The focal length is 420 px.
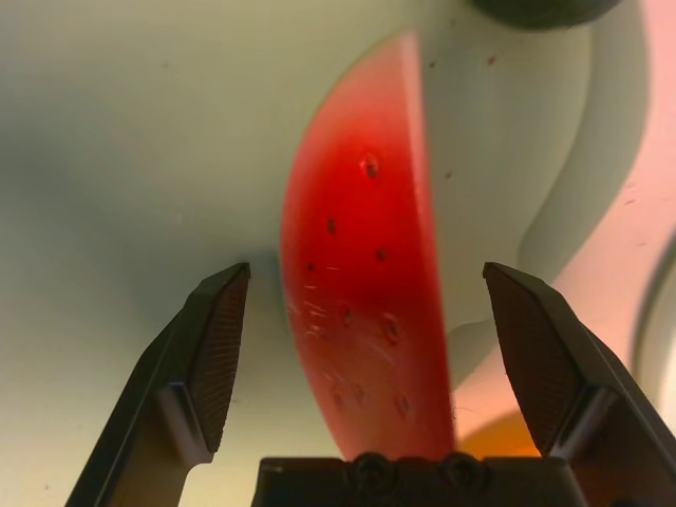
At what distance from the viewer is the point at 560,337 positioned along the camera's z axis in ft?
0.284

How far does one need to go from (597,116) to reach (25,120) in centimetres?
18.7

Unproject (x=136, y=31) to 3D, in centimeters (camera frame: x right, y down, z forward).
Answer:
(-5.1, -5.8, 10.8)

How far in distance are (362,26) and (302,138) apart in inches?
1.49

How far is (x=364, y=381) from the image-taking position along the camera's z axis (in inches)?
4.59

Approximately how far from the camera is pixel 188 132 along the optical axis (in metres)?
0.117

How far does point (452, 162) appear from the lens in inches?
5.60

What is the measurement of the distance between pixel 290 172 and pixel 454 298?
0.254 feet

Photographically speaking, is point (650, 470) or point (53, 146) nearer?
point (650, 470)

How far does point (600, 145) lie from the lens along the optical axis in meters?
0.160

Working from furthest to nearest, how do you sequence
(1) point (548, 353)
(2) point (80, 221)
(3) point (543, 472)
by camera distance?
(2) point (80, 221), (1) point (548, 353), (3) point (543, 472)

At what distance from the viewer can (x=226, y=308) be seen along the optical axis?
0.103 metres

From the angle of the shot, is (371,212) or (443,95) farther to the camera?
(443,95)

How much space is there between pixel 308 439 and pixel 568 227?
13.0 cm

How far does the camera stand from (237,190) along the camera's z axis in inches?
4.89

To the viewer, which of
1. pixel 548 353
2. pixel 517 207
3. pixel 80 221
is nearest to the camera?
pixel 548 353

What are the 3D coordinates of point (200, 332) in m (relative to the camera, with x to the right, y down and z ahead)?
(-0.028, 0.017, 0.089)

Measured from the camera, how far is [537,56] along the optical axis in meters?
0.142

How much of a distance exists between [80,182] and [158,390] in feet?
0.224

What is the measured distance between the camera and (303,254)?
0.117 metres

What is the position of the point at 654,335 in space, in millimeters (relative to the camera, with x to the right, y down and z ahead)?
(154, 39, 195)

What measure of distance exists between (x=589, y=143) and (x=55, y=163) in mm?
180
